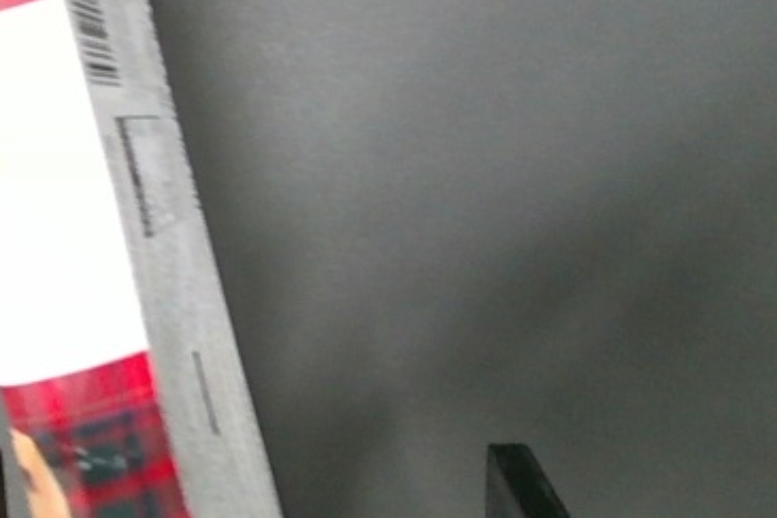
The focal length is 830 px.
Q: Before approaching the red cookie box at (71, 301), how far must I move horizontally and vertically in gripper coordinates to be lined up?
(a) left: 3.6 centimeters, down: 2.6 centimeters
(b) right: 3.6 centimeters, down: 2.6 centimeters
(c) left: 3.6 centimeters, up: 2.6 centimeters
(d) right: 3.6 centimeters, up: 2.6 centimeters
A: c
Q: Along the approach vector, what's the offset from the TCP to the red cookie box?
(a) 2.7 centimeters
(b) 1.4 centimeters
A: b
